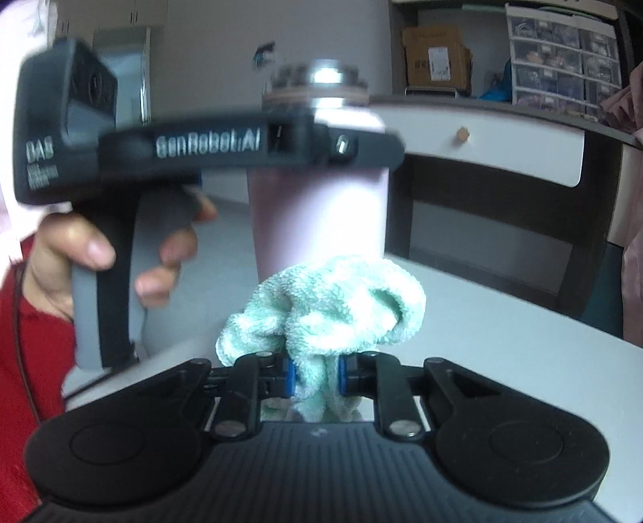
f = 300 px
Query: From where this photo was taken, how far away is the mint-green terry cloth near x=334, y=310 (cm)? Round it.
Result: Estimated at 10 centimetres.
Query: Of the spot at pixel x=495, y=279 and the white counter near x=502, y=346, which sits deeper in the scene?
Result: The spot at pixel x=495, y=279, it's more distant.
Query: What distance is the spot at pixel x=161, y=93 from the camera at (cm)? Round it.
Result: It's about 253 centimetres away.
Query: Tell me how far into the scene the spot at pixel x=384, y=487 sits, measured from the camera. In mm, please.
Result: I'd estimate 40 millimetres.
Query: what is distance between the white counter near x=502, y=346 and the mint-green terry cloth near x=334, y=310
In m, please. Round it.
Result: Just about 0.21 metres.
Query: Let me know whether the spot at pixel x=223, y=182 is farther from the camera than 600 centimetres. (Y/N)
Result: N.
